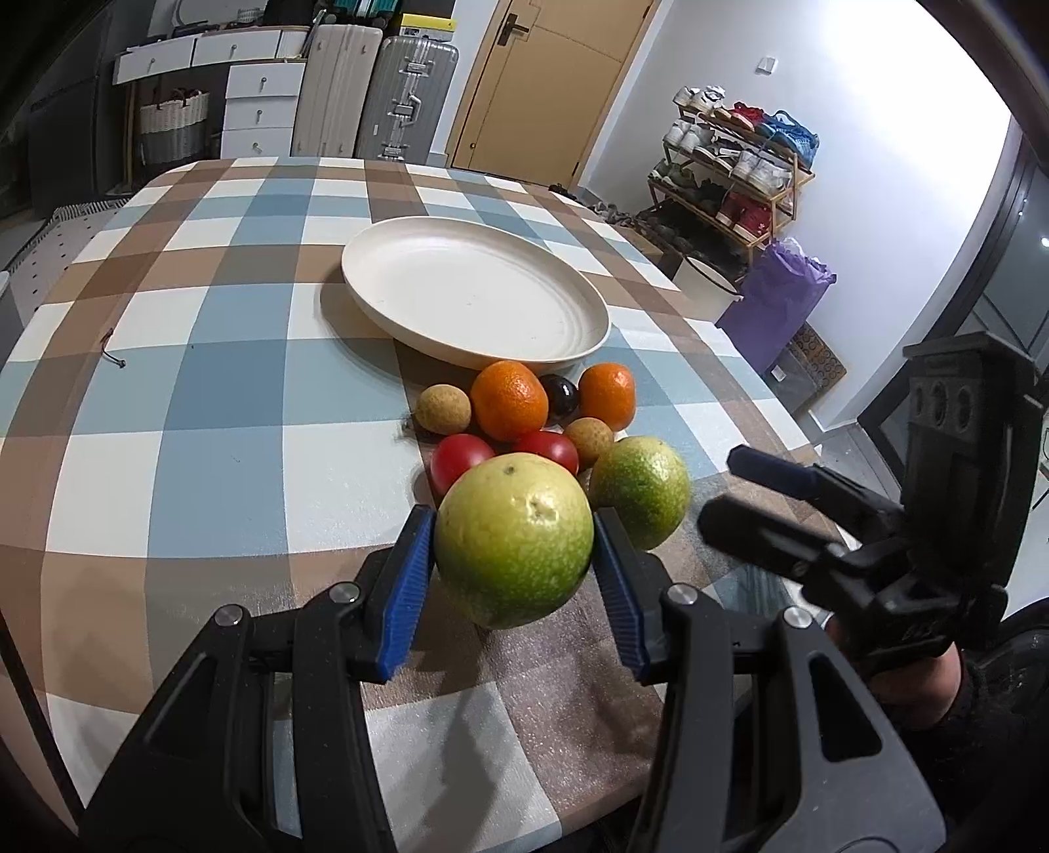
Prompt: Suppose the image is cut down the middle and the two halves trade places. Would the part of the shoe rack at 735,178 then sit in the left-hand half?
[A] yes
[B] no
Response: [A]

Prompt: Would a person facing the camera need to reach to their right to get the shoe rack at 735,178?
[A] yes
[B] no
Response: [B]

